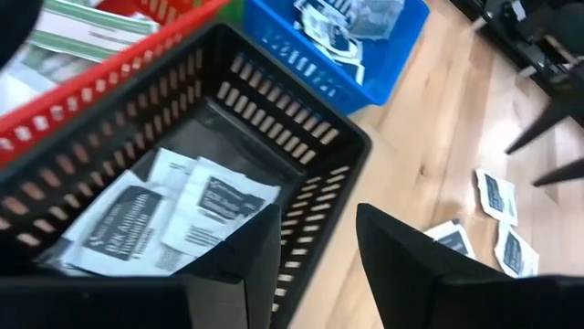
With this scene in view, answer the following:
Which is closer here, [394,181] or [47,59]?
[47,59]

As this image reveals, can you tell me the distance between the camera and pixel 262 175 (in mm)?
191

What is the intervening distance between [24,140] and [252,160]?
113mm

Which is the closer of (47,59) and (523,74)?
(47,59)

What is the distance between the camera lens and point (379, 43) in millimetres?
288

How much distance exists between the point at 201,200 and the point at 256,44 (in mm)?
89

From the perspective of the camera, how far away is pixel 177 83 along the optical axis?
153mm

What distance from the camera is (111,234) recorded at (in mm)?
135

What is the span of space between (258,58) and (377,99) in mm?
77

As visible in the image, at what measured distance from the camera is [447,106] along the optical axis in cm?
32.1

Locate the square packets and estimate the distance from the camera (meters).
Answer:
[173, 215], 0.146 meters

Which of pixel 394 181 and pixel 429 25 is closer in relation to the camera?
pixel 394 181

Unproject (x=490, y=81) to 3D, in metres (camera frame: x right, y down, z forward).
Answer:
(0.262, -0.114, 0.390)

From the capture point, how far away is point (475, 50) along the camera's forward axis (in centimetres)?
40.6

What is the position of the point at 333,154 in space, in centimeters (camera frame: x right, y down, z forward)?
(2.5, -0.8, 18.4)

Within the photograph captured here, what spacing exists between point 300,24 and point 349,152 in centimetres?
13.9

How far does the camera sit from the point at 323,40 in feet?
0.806

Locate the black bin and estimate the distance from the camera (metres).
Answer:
(310, 137), 0.185 metres

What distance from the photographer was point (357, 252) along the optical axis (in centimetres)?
20.3
